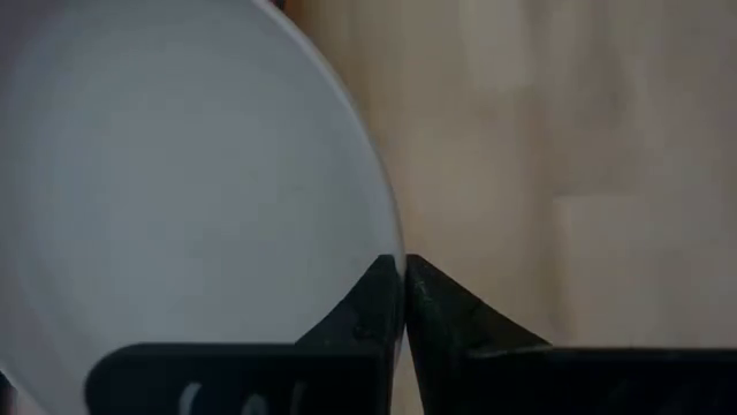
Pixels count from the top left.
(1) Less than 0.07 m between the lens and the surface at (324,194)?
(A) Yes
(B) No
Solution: (B) No
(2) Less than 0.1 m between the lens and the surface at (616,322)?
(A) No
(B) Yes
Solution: (A) No
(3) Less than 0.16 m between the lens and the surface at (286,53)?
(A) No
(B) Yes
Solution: (B) Yes
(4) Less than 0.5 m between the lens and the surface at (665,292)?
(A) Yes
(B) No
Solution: (A) Yes
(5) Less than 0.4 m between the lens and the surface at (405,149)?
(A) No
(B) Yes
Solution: (B) Yes
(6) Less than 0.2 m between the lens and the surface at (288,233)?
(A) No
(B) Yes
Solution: (B) Yes
